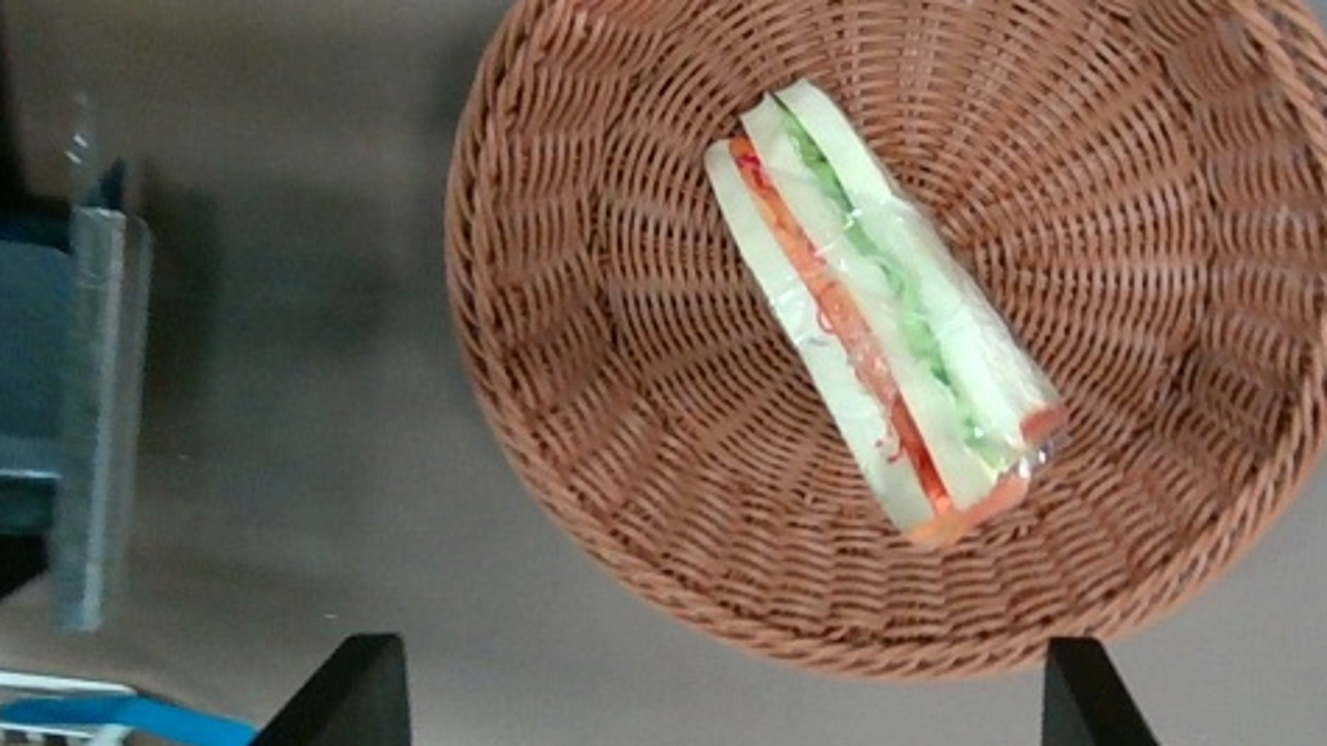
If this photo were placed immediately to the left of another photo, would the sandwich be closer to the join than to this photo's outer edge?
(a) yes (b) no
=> (a)
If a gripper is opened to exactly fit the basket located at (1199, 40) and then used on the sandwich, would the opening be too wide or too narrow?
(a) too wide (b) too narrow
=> (a)
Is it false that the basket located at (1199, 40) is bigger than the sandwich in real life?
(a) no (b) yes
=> (a)
